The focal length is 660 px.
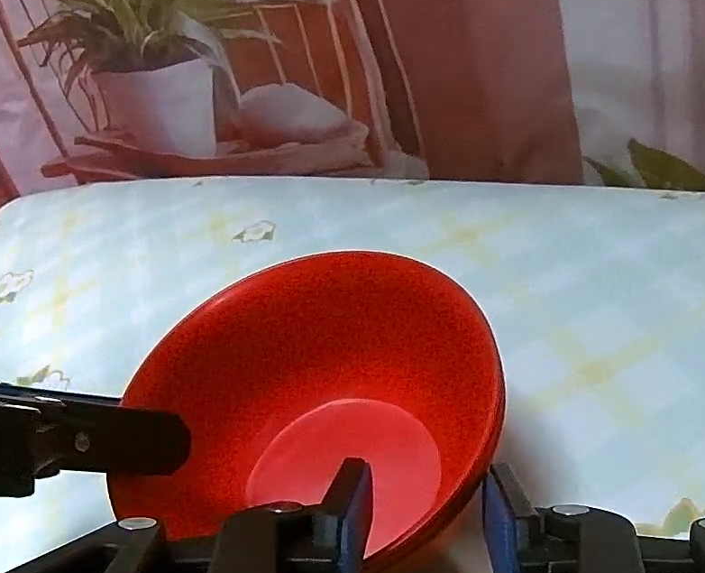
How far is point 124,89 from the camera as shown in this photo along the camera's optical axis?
54.7cm

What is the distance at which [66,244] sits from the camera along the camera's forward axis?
451mm

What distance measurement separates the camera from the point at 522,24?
35.9 centimetres

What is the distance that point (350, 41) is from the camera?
16.63 inches

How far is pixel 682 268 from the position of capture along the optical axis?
0.26 meters

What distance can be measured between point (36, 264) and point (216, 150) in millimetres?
172

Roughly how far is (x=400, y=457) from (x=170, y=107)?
428 millimetres

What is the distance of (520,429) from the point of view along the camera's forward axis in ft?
0.74

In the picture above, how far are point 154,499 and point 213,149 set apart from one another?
1.307 feet

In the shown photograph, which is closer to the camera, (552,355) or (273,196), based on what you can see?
(552,355)

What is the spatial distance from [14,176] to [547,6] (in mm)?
657

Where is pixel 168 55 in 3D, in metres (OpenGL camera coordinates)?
(-0.146, 0.179, -0.493)

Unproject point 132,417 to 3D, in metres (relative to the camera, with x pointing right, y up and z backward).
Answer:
(-0.060, -0.034, -0.174)

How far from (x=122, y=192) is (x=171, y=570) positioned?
449mm

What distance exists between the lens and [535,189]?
1.137ft

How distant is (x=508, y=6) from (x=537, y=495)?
0.27m

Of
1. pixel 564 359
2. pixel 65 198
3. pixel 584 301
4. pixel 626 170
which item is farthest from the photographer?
pixel 65 198

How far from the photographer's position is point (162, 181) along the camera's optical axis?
19.25 inches

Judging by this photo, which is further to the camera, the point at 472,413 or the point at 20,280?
the point at 20,280

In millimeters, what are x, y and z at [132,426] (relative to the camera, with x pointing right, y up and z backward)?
(-60, -37, -174)

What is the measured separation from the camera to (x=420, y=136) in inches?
17.89

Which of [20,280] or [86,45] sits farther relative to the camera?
[86,45]

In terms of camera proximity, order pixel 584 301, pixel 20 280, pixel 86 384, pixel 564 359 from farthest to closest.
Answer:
pixel 20 280
pixel 86 384
pixel 584 301
pixel 564 359
